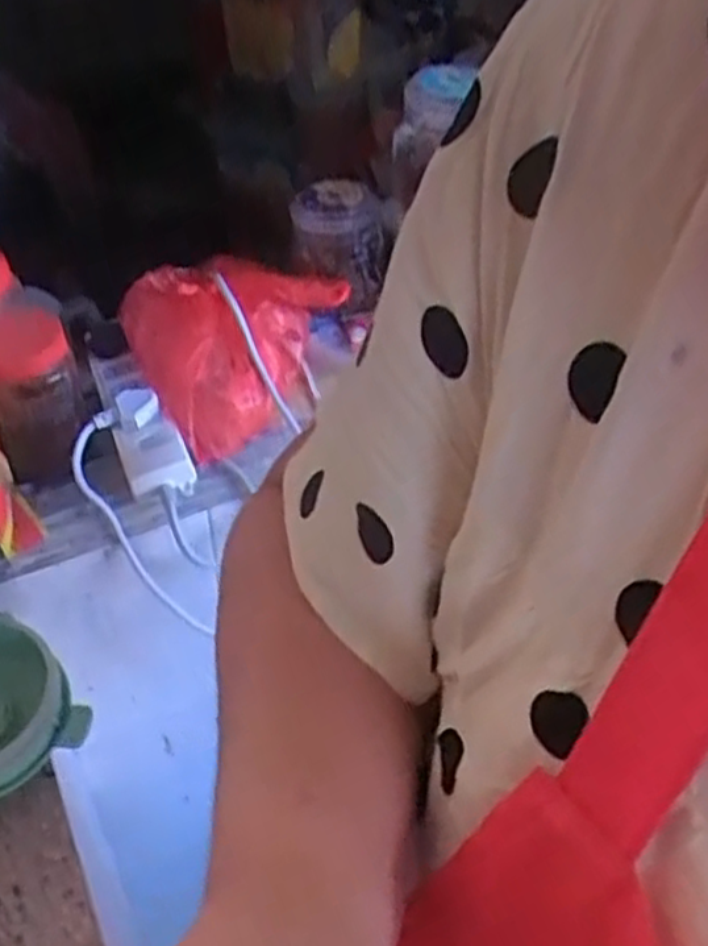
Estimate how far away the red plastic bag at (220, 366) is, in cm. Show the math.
Opposite edges: (122, 301), (346, 301)
Real size ~ 19.6 cm
Size in pixels = 346 - 122 = 224 px
Focal length ~ 930 px
Depth = focal length * real size / size in pixels = 930 * 19.6 / 224 = 81.4 cm
